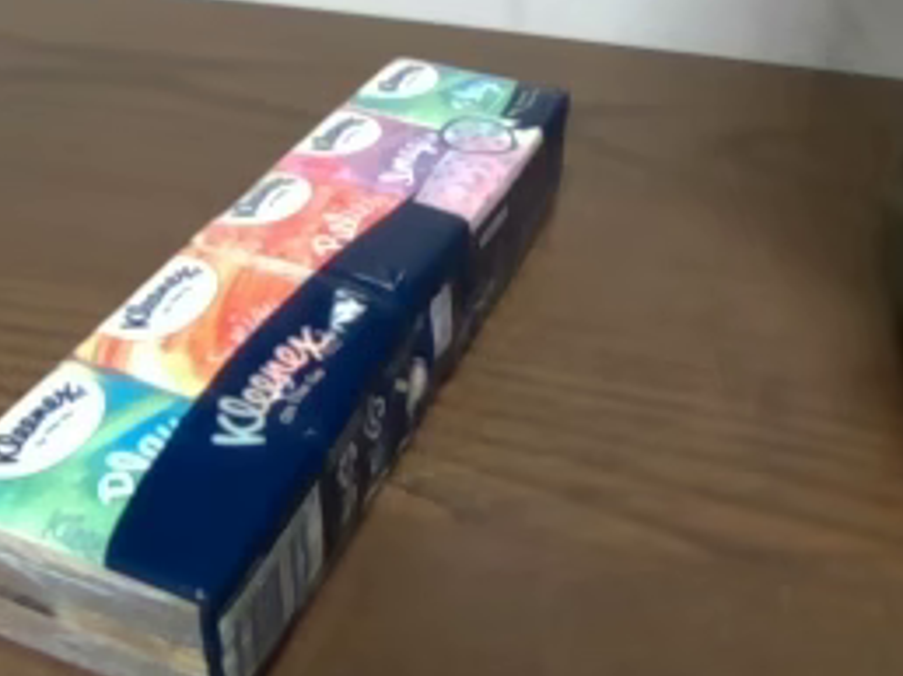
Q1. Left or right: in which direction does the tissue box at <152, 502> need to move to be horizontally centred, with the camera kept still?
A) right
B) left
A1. A

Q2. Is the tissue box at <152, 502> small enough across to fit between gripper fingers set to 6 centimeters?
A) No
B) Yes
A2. A

